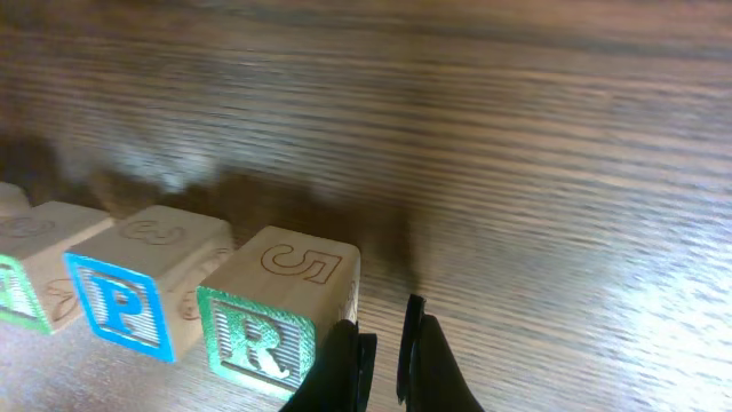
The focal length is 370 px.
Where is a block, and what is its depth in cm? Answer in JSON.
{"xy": [141, 264], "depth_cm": 9.2}
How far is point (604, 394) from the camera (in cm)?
9.8
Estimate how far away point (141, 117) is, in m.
0.110
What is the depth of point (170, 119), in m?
0.106
